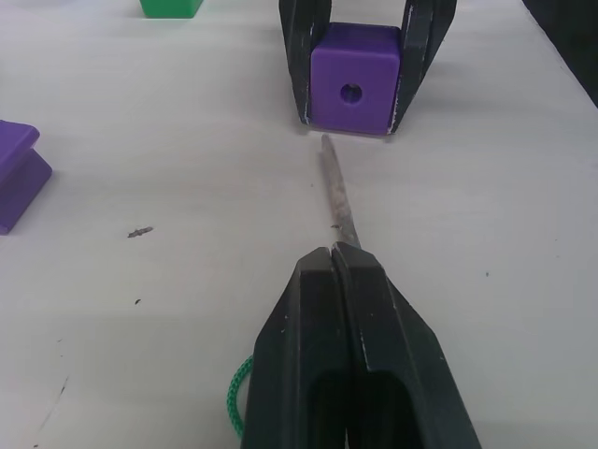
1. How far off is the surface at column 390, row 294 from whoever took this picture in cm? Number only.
7.2
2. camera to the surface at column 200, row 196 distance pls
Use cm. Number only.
12.3
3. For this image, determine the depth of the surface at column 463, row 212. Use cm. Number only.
11.6
